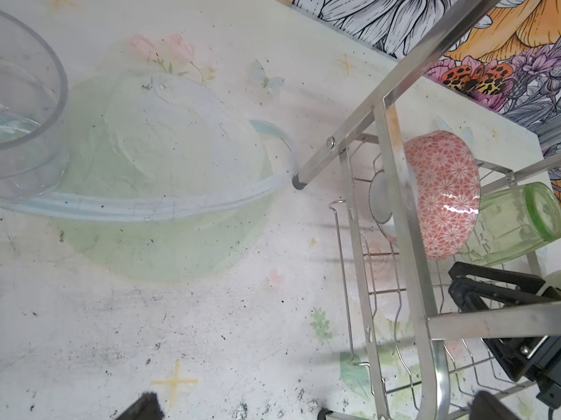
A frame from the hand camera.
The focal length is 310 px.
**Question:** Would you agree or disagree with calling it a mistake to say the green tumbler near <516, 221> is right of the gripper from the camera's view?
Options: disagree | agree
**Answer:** disagree

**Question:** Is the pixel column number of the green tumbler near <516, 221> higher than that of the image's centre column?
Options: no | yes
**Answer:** yes

